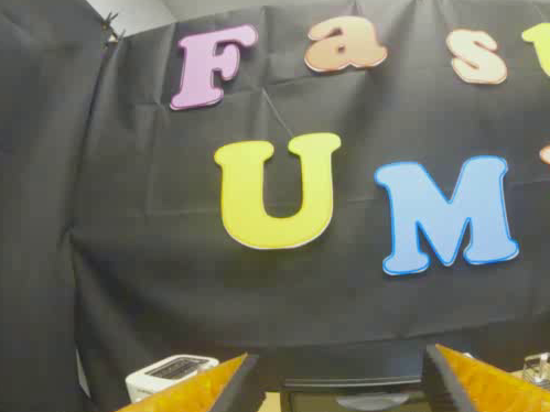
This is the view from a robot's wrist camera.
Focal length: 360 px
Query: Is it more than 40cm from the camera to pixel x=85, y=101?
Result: Yes.
